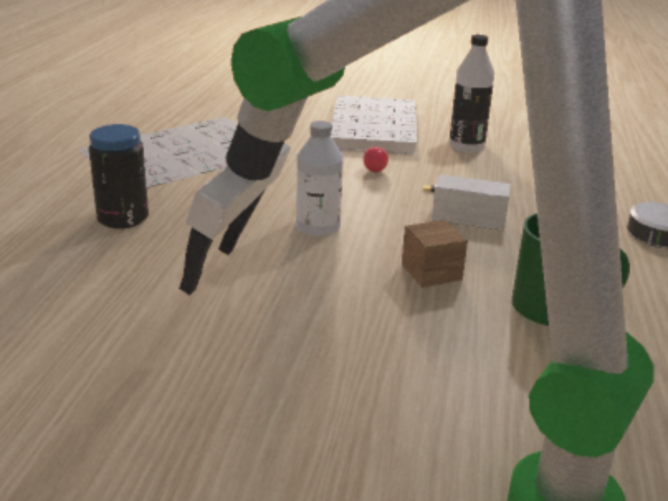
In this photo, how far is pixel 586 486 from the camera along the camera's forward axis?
617 mm

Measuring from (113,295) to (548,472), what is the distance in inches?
21.68

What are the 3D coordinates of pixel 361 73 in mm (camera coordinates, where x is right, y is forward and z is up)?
(63, 1762, 411)

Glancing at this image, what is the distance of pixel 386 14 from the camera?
0.557 m

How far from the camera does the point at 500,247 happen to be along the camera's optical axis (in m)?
1.075

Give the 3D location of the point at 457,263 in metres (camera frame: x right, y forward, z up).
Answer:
(0.156, 0.979, -0.016)

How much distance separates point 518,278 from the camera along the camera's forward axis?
0.927m

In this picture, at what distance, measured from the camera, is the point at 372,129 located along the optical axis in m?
1.390

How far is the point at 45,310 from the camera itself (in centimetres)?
90.6

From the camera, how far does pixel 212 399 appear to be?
0.784 meters

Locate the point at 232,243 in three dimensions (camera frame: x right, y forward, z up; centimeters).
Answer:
(-11.3, 85.2, 0.7)

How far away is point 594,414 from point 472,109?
2.783ft

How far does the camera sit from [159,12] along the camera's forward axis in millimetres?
2228

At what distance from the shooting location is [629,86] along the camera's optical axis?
1741 mm

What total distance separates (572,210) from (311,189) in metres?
0.563

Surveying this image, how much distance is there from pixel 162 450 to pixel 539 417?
1.128 ft
